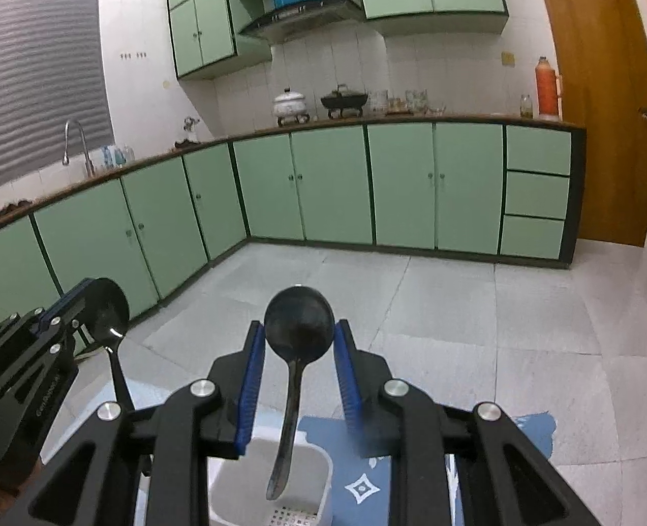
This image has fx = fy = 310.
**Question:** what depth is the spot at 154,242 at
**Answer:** 1.47 meters

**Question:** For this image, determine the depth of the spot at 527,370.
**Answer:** 0.89 meters

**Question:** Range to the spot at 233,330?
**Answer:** 1.34 meters

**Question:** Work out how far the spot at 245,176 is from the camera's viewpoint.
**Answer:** 2.01 meters

